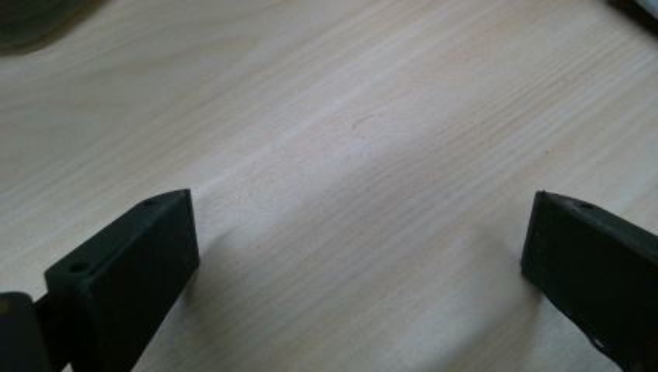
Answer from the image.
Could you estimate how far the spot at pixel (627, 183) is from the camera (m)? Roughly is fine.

0.11 metres

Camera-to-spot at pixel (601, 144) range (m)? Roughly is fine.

0.11 metres

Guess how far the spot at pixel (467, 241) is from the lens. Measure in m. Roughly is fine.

0.10 metres

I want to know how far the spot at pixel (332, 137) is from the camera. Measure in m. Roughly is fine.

0.12 metres

